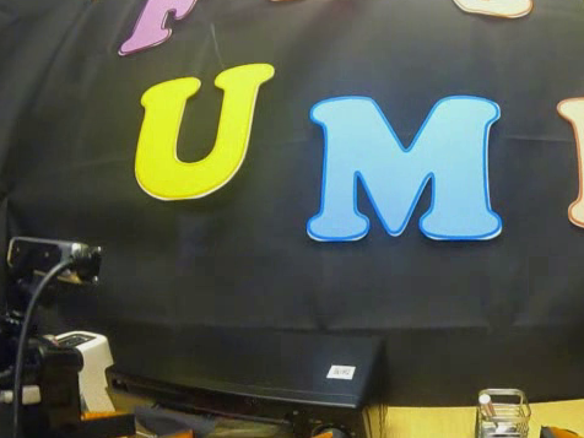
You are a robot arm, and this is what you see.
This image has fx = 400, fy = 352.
(1) Compare the depth of pixel (173, 357) and pixel (333, 57); which is closer to the camera?
Solution: pixel (173, 357)
(2) Depth reading at pixel (452, 99)?
Solution: 673 mm
(3) Along the viewing direction, how far away is pixel (134, 177)?
Solution: 872 mm
(4) Where along the depth axis is pixel (562, 211), counting from the camera?
Solution: 585 mm
(5) What's the depth to pixel (236, 109)?
Solution: 817 mm
(6) Using depth, how far is pixel (562, 211) from pixel (173, 357)?
Solution: 695 mm
(7) How far off is pixel (564, 260) from whoever took this picture?
Solution: 572 mm
